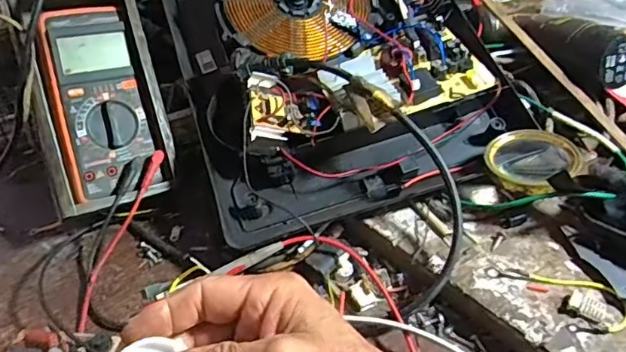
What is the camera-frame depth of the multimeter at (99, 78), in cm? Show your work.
Edge pixels: (63, 10), (111, 195)
Real size parallel to the image plane: about 17.2 cm
Size in pixels = sqrt((111 - 63)^2 + (195 - 10)^2) = 191 px
Focal length: about 530 px
Depth = focal length * real size / size in pixels = 530 * 17.2 / 191 = 47.7 cm
